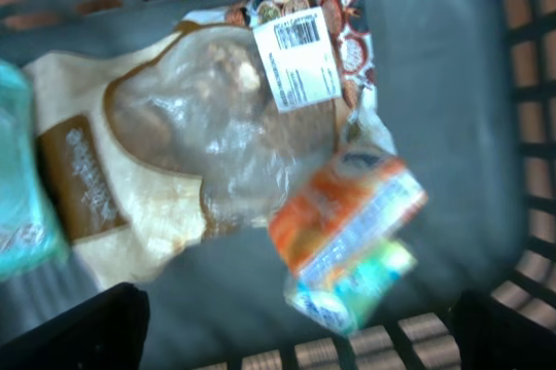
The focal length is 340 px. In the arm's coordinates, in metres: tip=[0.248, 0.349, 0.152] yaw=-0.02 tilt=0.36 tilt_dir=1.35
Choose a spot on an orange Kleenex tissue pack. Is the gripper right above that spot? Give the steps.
Orange Kleenex tissue pack: at (361, 196)
Spot straight below the gripper: (285, 241)
Offset right in the picture ≈ 0.034 m
Offset up in the picture ≈ 0.024 m
Picture right, in the arm's axes = (cos(yaw), sin(yaw)) = (cos(-0.02), sin(-0.02)) = (1.000, -0.020)
Picture up, in the arm's axes = (-sin(yaw), cos(yaw)) = (0.020, 1.000)
Move = offset right × picture right + offset up × picture up = 0.034 × (1.000, -0.020) + 0.024 × (0.020, 1.000) = (0.034, 0.023) m
Goal = tip + move = (0.248, 0.349) + (0.034, 0.023) = (0.282, 0.372) m
Length of the move = √(0.034² + 0.023²) = 0.041 m
Lined up (within 0.02 m)? 0.041 ≥ 0.02, so no
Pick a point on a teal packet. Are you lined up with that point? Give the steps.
Teal packet: at (15, 239)
Spot straight below the gripper: (285, 241)
Offset right in the picture ≈ -0.146 m
Offset up in the picture ≈ -0.006 m
Picture right, in the arm's axes = (cos(yaw), sin(yaw)) = (cos(-0.02), sin(-0.02)) = (1.000, -0.020)
Picture up, in the arm's axes = (-sin(yaw), cos(yaw)) = (0.020, 1.000)
Move = offset right × picture right + offset up × picture up = -0.146 × (1.000, -0.020) + (-0.006) × (0.020, 1.000) = (-0.146, -0.003) m
Goal = tip + move = (0.248, 0.349) + (-0.146, -0.003) = (0.102, 0.346) m
Length of the move = √((-0.146)² + (-0.003)²) = 0.146 m
Lined up (within 0.02 m)? 0.146 ≥ 0.02, so no
